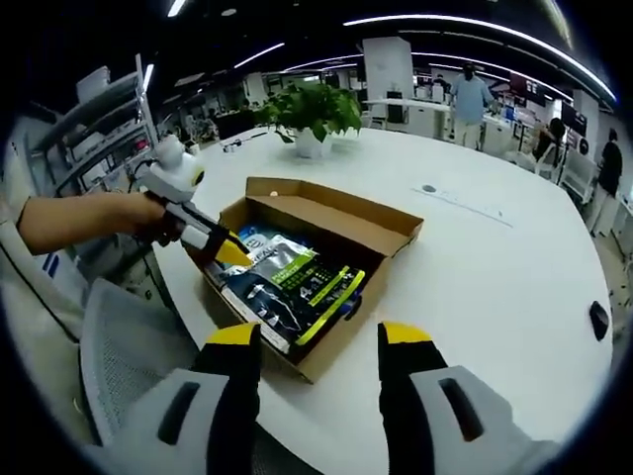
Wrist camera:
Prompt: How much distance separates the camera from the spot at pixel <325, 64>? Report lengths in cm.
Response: Looks like 472.5 centimetres.

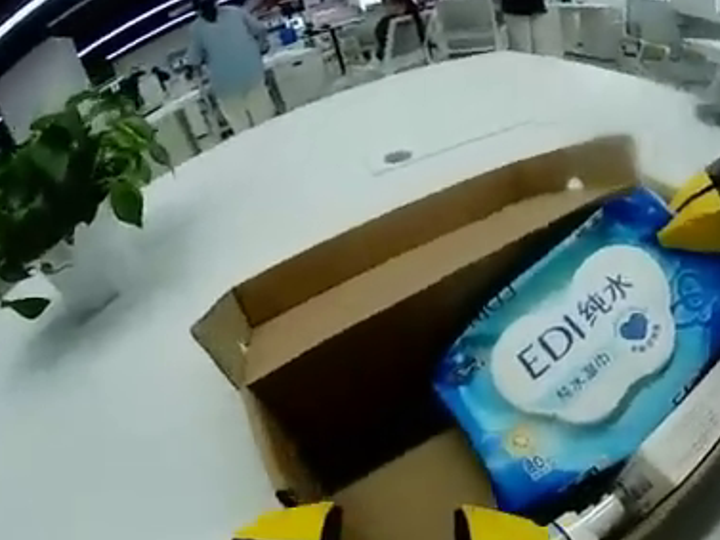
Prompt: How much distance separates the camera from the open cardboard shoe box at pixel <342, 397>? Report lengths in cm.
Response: Looks like 21.0 centimetres.

